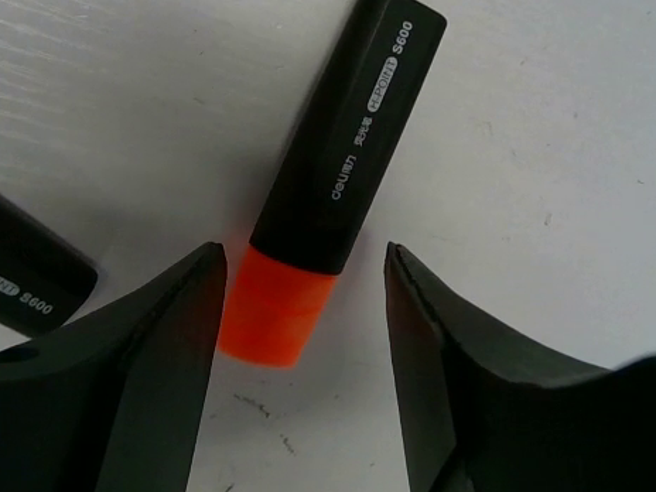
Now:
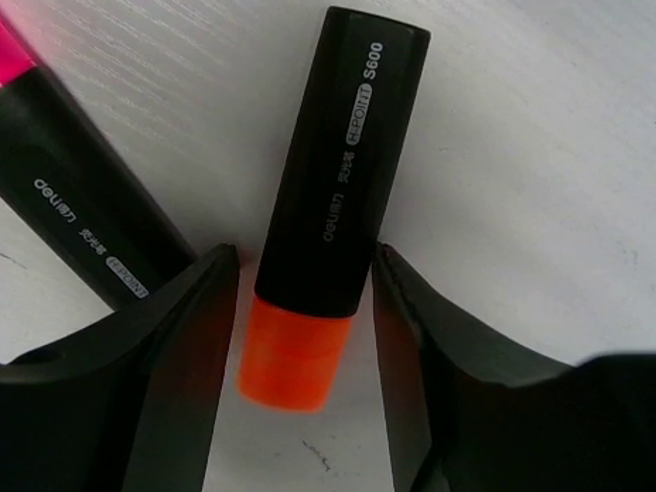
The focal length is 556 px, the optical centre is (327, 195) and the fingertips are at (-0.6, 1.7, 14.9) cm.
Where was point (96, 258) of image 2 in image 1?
out of view
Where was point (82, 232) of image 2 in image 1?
out of view
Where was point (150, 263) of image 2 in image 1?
[20, 260]
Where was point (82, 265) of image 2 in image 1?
out of view
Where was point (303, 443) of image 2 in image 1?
[235, 395]
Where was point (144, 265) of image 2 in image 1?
[12, 262]
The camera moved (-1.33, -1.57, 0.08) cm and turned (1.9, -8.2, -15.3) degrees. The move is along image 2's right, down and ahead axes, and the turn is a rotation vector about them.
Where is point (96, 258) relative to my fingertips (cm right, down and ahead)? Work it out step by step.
Same point in image 1: out of view, so can't triangulate
Estimated depth: about 13.4 cm
Right of the camera = (x - centre x) * depth / focal length = (96 - 327) * 13.4 / 556 = -5.6 cm
Down from the camera = (y - centre y) * depth / focal length = (258 - 195) * 13.4 / 556 = 1.5 cm
From the fingertips = (right, down, depth) - fingertips = (-5.6, 1.5, 13.4) - (-0.6, 1.7, 14.9) = (-5.0, -0.2, -1.5) cm
Between the fingers? maybe
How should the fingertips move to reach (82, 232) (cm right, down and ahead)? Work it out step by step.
Same point in image 1: out of view, so can't triangulate
Estimated depth: about 13.1 cm
Right of the camera = (x - centre x) * depth / focal length = (82 - 327) * 13.1 / 556 = -5.8 cm
Down from the camera = (y - centre y) * depth / focal length = (232 - 195) * 13.1 / 556 = 0.9 cm
From the fingertips = (right, down, depth) - fingertips = (-5.8, 0.9, 13.1) - (-0.6, 1.7, 14.9) = (-5.2, -0.8, -1.8) cm
Between the fingers? no
